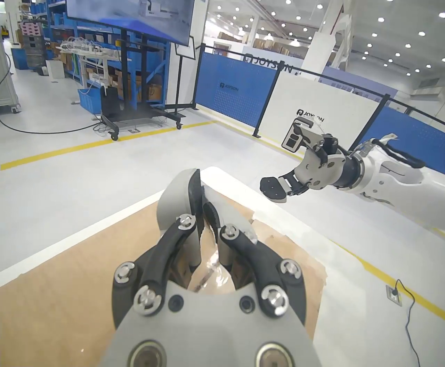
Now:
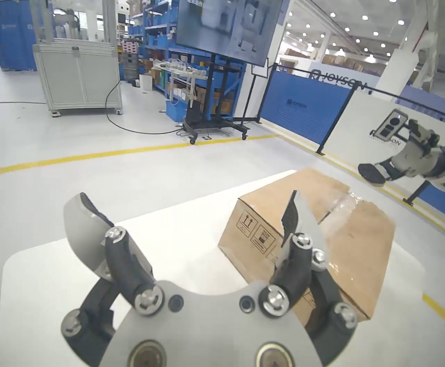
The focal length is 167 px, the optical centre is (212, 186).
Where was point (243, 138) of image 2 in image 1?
[178, 127]
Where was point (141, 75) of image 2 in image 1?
[48, 61]
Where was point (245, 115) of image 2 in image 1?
[178, 101]
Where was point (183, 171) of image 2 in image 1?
[101, 177]
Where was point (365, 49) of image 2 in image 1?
[290, 33]
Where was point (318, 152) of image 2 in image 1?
[254, 135]
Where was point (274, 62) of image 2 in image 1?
[201, 42]
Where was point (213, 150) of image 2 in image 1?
[142, 144]
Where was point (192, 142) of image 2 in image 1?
[113, 138]
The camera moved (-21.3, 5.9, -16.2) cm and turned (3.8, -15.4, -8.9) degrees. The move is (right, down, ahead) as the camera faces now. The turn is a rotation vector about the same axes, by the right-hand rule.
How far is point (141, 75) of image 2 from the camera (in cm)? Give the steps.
Match in image 1: (48, 61)
Lens distortion: too large to triangulate
Depth ≈ 409.7 cm
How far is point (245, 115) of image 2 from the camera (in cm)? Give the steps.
Match in image 1: (178, 101)
Lens distortion: small
Without the rotation = (178, 101) rotated by (-3.8, 15.4, 8.9) degrees = (236, 114)
Parallax in x = 236 − 245 = -9 px, too small to triangulate
Depth ≈ 342.3 cm
